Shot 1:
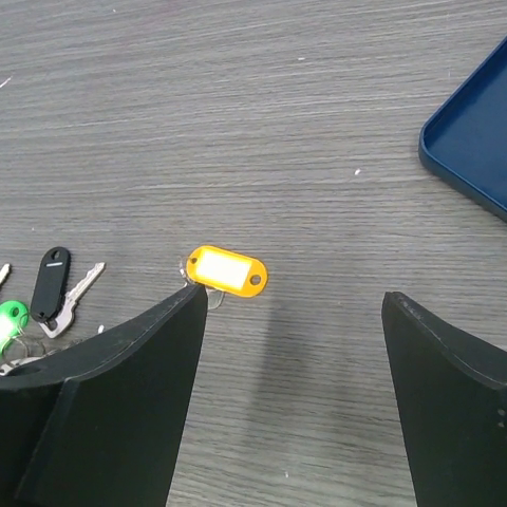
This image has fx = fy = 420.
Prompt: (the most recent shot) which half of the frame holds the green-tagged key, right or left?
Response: Left

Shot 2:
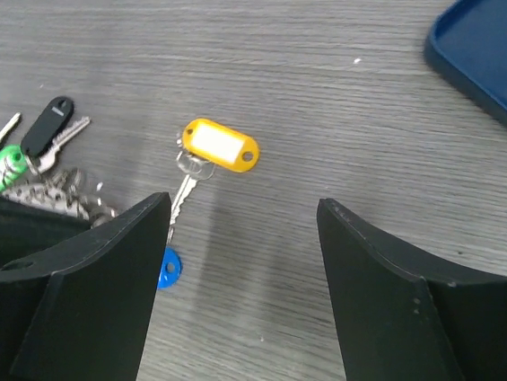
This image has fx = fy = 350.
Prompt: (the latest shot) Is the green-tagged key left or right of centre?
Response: Left

